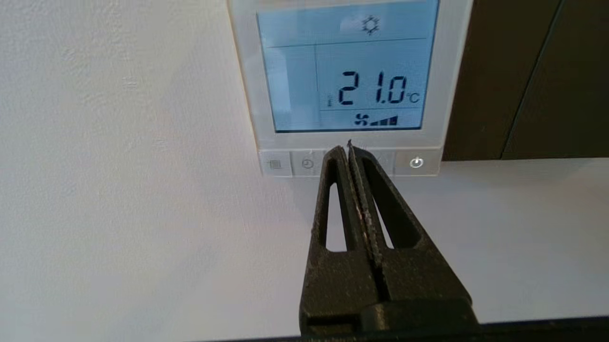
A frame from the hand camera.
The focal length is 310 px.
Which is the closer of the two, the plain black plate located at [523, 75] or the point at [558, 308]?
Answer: It's the plain black plate located at [523, 75].
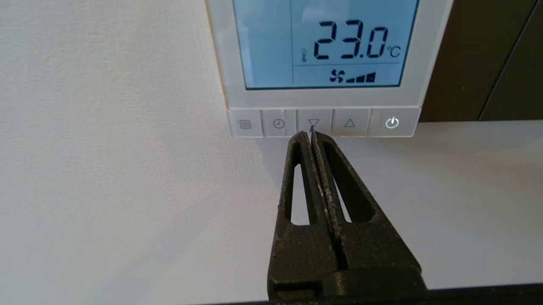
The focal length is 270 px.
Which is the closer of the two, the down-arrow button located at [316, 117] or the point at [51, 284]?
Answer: It's the down-arrow button located at [316, 117].
